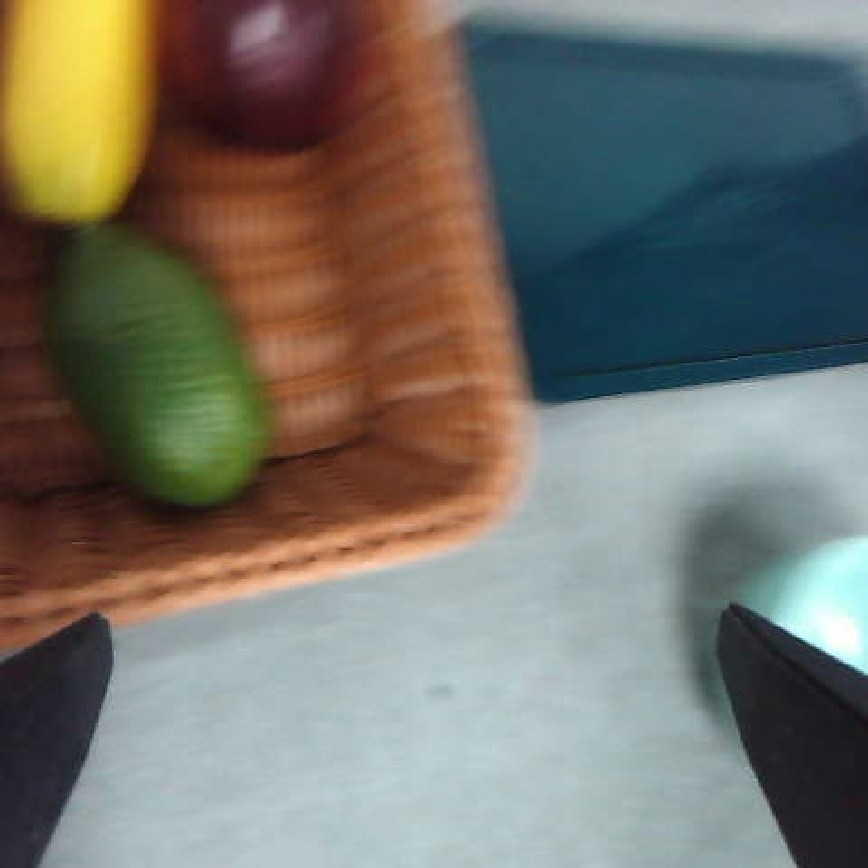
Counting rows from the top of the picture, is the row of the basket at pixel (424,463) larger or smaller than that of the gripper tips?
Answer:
Smaller.
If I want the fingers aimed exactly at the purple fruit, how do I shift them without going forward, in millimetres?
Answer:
Left 44 mm; up 88 mm.
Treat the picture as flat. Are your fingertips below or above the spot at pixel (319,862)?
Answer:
Above.
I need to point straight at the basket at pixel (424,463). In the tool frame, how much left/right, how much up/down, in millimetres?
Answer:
Right 1 mm; down 36 mm.
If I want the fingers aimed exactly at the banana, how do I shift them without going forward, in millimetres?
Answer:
Left 103 mm; up 78 mm.
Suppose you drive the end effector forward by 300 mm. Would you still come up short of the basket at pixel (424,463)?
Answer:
No.
